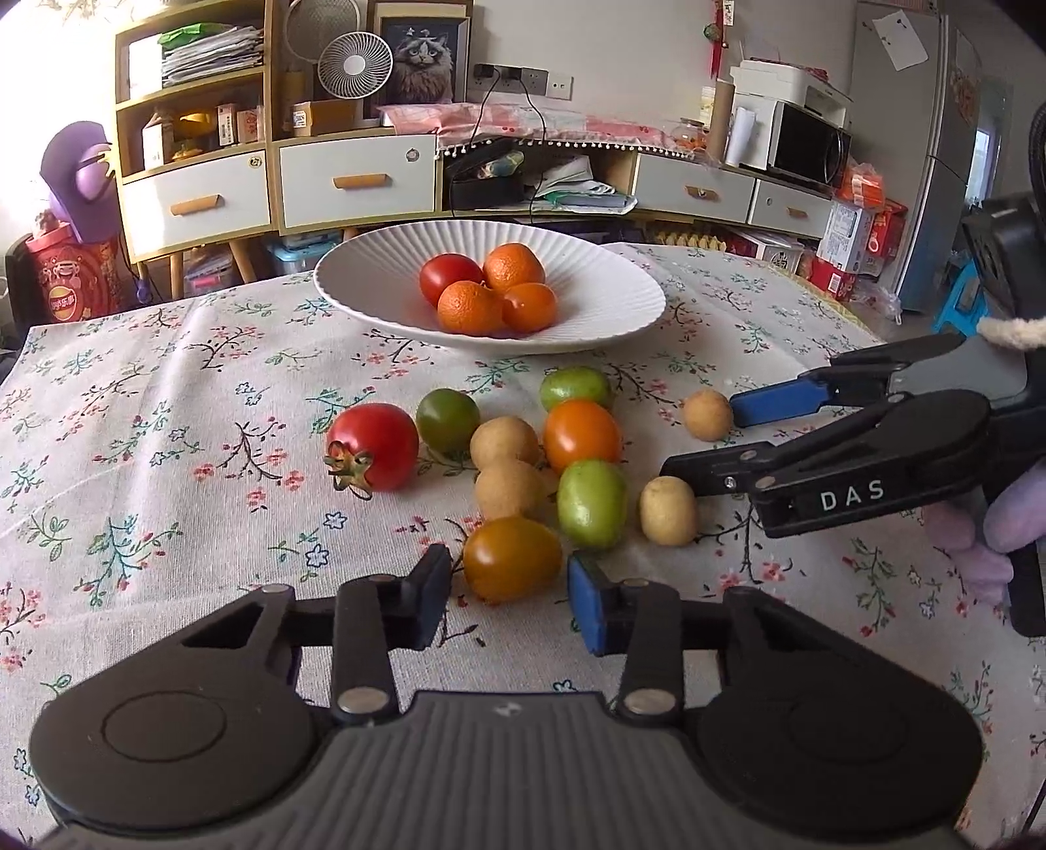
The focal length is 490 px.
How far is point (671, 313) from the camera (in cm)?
33.8
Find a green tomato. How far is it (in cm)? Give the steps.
Position in the image: (593, 494)
Edge pixels: (592, 459), (592, 548)
Size in the image = 548 - 459 = 89 px
Physical size ~ 3.2 cm
Distance from the camera = focal length * physical size / size in the image = 490 * 3.2 / 89 = 17.6 cm
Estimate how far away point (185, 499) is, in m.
0.173
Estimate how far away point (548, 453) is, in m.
0.198
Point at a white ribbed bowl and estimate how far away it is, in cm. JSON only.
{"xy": [608, 299], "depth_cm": 29.5}
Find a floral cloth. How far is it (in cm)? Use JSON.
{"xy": [165, 482], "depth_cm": 17.8}
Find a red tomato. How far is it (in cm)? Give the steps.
Position in the image: (372, 441)
Edge pixels: (327, 465), (417, 432)
Size in the image = sqrt((417 - 327)**2 + (465 - 432)**2) = 96 px
Physical size ~ 3.7 cm
Distance from the camera = focal length * physical size / size in the image = 490 * 3.7 / 96 = 18.9 cm
